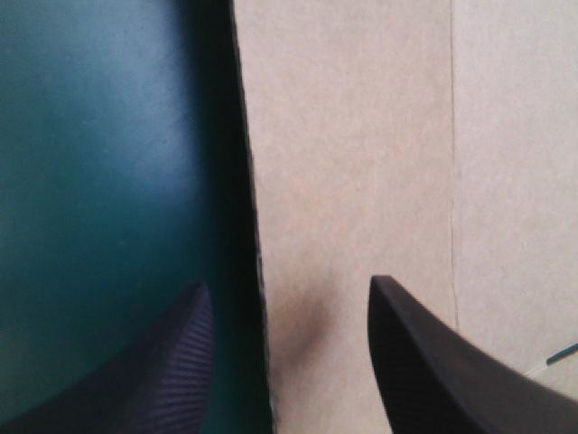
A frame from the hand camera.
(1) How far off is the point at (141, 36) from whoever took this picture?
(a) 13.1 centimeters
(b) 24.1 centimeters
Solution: (a) 13.1 centimeters
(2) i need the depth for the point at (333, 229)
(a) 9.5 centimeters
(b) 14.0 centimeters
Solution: (b) 14.0 centimeters
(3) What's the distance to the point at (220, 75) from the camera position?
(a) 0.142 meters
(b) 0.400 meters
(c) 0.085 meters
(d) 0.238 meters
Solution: (a) 0.142 meters
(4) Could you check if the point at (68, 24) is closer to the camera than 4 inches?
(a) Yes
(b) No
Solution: (b) No
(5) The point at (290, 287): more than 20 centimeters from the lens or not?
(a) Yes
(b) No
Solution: (b) No
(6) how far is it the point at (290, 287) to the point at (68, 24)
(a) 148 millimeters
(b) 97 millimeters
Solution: (b) 97 millimeters
